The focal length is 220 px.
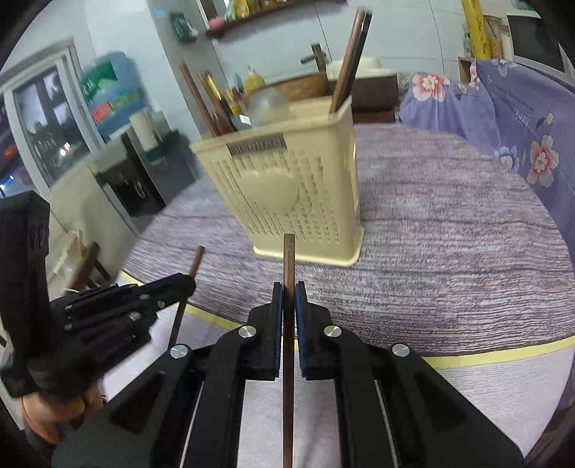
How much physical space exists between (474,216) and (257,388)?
31.3 centimetres

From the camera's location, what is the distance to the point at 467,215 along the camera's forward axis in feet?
0.699

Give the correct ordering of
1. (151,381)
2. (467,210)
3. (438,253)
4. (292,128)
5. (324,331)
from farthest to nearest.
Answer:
(467,210), (438,253), (292,128), (324,331), (151,381)

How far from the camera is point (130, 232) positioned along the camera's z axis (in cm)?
99.4

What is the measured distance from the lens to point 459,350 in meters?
0.123

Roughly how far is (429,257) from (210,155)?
0.241 metres

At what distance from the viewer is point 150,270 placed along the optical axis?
1.066 ft

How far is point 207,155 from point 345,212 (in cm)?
13.3

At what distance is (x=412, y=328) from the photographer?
0.156 m

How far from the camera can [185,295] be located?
0.509 ft

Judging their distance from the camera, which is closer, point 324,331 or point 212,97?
point 324,331

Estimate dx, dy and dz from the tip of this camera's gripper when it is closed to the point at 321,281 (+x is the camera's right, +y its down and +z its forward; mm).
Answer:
(33, 15, 95)

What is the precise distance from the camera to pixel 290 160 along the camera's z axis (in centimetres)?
15.7

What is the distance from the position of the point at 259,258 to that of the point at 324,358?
0.696 ft

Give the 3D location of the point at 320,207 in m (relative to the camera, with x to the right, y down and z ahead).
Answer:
(0.027, -0.021, 0.184)

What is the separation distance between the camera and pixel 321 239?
21.6 cm

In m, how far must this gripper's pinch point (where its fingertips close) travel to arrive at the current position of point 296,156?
0.094

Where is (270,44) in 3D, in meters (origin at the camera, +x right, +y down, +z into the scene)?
(-0.089, -0.964, 0.828)

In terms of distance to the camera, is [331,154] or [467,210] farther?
[467,210]

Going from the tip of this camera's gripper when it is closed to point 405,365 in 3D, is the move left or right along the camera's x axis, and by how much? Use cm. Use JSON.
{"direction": "right", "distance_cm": 3.7}

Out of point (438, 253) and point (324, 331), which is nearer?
point (324, 331)

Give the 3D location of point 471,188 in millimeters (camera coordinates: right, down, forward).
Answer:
(274, -66, 240)

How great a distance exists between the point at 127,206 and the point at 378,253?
1191 mm

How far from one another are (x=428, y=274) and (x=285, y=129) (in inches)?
7.37

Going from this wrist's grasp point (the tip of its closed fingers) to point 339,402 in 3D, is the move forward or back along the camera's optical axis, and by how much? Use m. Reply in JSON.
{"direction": "back", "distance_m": 0.080}

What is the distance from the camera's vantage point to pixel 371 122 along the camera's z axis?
24.30 inches

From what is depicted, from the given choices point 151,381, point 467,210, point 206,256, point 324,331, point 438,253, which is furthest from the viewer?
point 206,256
